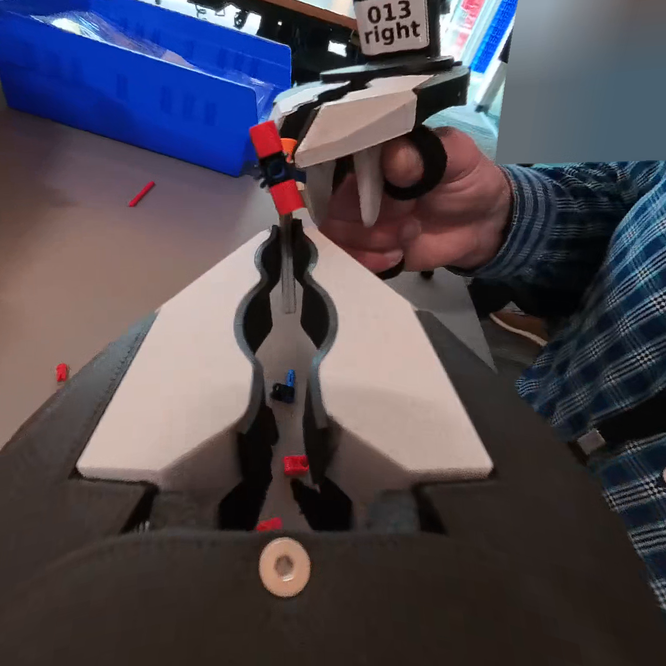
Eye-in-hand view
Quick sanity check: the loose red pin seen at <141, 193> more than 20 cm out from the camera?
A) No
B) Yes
B
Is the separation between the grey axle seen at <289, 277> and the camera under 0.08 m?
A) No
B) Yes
A
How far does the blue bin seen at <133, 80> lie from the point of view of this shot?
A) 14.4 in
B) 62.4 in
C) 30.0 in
A
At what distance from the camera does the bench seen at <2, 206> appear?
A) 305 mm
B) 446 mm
A
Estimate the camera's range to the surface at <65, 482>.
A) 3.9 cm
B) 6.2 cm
B
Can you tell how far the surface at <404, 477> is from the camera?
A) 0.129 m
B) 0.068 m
B
